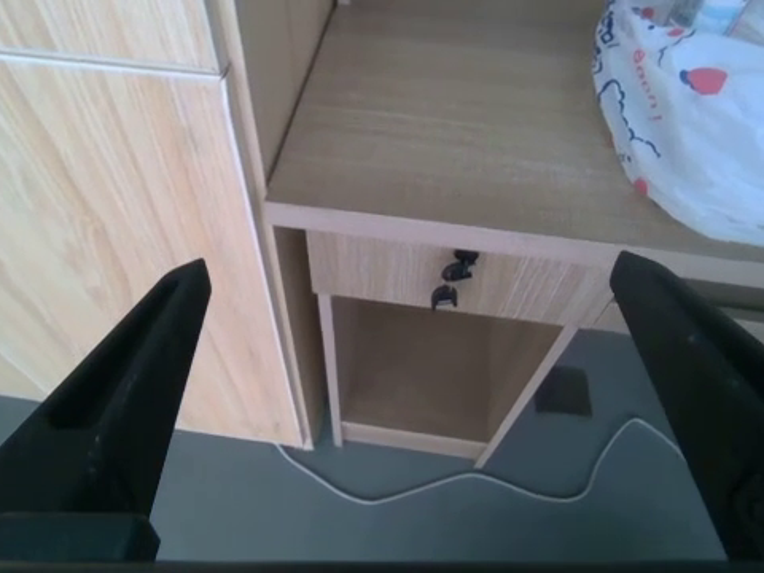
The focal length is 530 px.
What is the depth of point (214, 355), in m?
0.711
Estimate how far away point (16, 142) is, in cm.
44.0
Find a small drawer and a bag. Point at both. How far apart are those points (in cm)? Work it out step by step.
Small drawer: at (548, 292), depth ≈ 51.4 cm
Bag: at (736, 110), depth ≈ 37.5 cm
Offset across the image ≈ 15.3 cm
Depth offset = 51.4 - 37.5 = 13.9 cm
Distance = √(offset across the image² + depth offset²) = √(15.3² + 13.9²) = 20.7 cm
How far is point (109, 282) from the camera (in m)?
0.597
